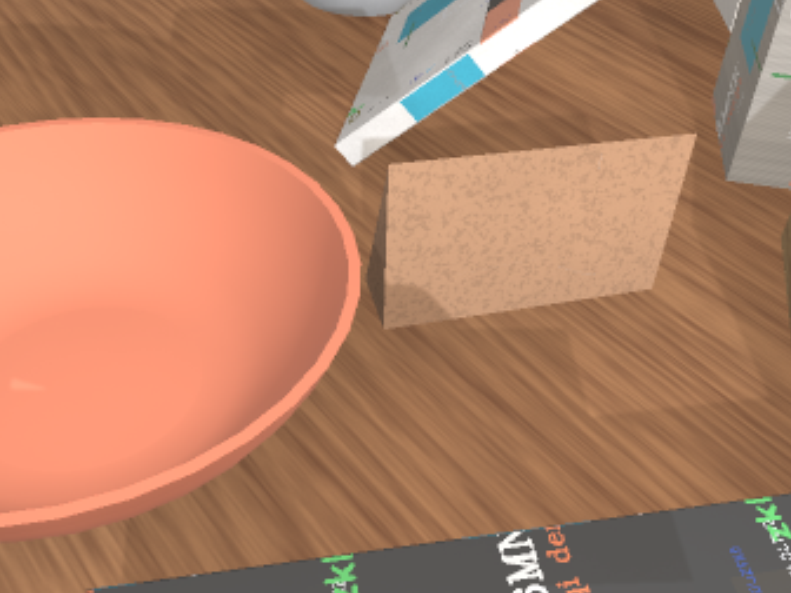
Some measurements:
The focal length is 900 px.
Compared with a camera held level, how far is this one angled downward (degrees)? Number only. 41
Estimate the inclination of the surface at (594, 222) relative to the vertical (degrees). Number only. 0
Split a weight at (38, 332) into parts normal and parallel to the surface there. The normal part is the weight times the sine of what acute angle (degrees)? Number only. 90
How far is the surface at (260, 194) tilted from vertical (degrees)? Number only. 29
